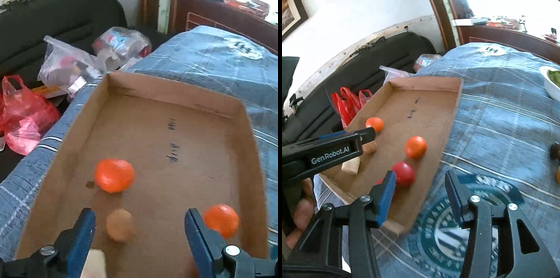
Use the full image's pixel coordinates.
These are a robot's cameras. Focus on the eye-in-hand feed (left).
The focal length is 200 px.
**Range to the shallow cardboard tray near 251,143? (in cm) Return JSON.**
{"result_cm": 21.3}

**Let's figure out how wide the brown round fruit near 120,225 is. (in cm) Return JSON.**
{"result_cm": 2.3}

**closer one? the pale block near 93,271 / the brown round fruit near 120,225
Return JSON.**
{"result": "pale block"}

